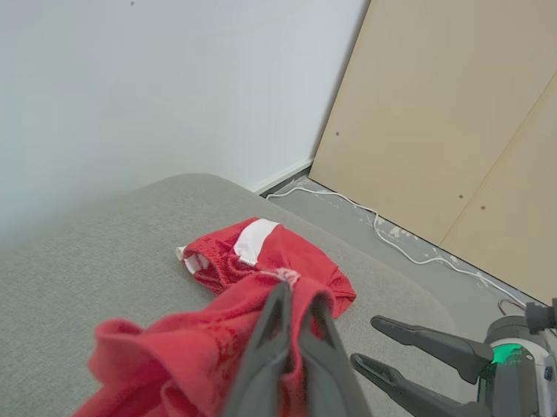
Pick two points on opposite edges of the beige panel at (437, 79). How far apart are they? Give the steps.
Physical size ≈ 56.3 cm
Endpoints: (357, 37), (521, 124)
Size in the image = sqrt((521 - 357)^2 + (124 - 37)^2) = 186 px
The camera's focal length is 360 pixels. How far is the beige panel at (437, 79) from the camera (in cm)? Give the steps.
Distance from the camera = focal length * physical size / size in the image = 360 * 56.3 / 186 = 109.0 cm
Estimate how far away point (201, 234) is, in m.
0.457
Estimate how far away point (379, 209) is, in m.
1.376
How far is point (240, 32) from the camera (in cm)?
70.0
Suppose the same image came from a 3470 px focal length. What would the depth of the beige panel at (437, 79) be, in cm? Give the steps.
Distance from the camera = focal length * physical size / size in the image = 3470 * 56.3 / 186 = 1050.3 cm
